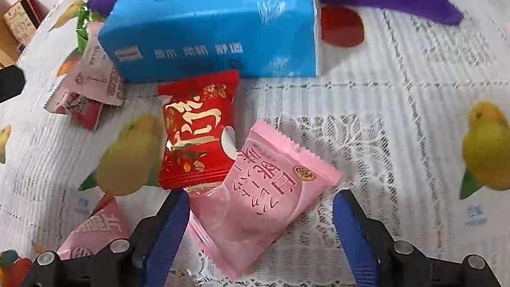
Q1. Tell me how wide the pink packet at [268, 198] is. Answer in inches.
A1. around 1.5 inches

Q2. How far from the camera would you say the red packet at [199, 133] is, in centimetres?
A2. around 14.6 centimetres

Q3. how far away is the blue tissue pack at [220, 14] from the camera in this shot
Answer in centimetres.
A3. around 14.2 centimetres

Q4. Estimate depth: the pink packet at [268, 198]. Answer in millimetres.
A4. around 120 millimetres

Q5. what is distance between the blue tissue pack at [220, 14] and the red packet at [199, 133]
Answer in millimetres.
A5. around 68 millimetres

